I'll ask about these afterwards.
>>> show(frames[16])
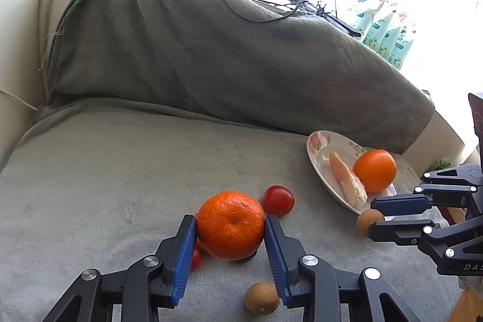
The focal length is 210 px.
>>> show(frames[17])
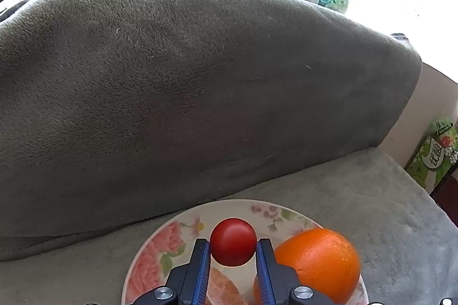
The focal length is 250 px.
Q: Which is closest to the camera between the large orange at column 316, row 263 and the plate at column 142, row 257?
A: That's the large orange.
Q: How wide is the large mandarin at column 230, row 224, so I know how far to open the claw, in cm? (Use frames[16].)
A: Just about 3.7 cm.
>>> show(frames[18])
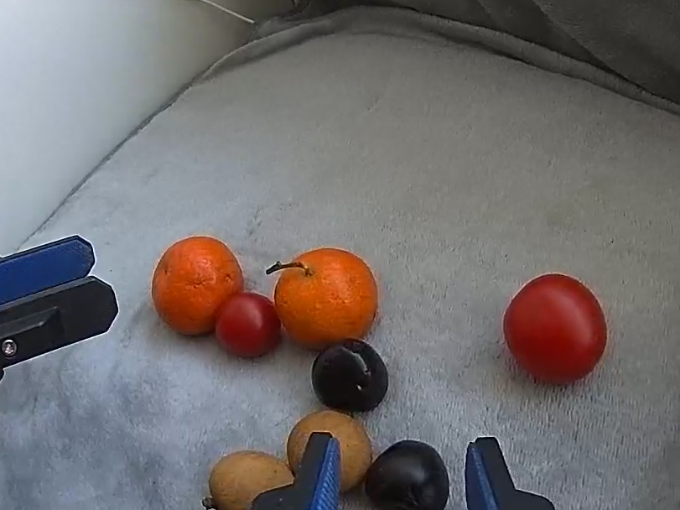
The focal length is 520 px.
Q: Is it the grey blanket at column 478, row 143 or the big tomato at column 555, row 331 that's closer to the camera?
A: It looks like the big tomato is nearer.
